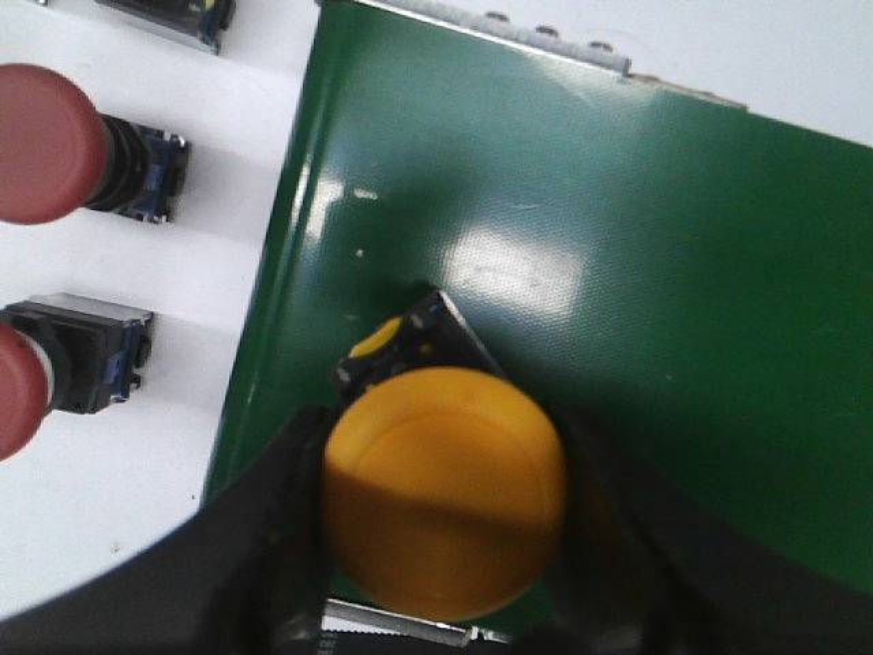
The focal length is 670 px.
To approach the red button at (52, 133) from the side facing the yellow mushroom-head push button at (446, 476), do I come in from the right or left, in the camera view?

Right.

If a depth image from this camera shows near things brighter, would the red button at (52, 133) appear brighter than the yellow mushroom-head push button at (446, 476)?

No.

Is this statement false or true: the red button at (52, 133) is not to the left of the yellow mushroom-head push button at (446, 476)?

False.

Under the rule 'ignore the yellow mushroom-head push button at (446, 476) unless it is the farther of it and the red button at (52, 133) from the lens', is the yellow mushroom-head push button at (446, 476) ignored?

Yes.

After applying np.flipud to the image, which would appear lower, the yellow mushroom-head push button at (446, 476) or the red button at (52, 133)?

The red button.

